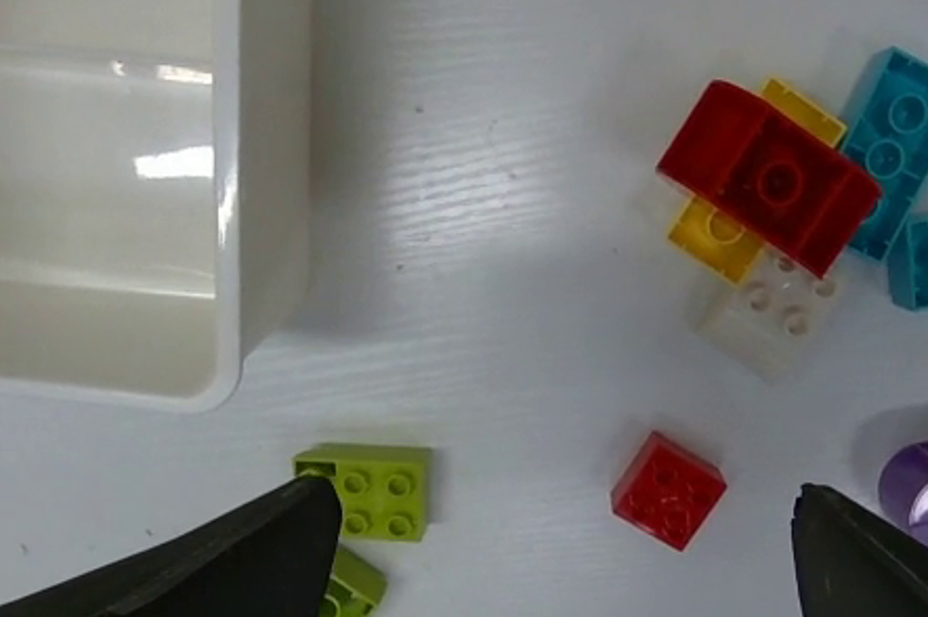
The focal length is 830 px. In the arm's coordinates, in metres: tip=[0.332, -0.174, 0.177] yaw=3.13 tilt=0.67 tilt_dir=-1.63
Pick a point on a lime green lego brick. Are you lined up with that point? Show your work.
Lime green lego brick: at (381, 483)
Going straight down, the gripper lands at: (557, 357)
Gap right in the picture ≈ -0.064 m
Gap up in the picture ≈ -0.045 m
Picture right, in the arm's axes = (cos(yaw), sin(yaw)) = (cos(3.13), sin(3.13)) = (-1.000, 0.012)
Picture up, in the arm's axes = (-sin(yaw), cos(yaw)) = (-0.012, -1.000)
Move = gap right * picture right + gap up * picture up = -0.064 * (-1.000, 0.012) + (-0.045) * (-0.012, -1.000) = (0.065, 0.044) m
Goal = tip + move = (0.332, -0.174) + (0.065, 0.044) = (0.397, -0.130) m
Length of the move = sqrt(0.065^2 + 0.044^2) = 0.078 m
Lined up (within 0.02 m)? 0.078 >= 0.02, so no
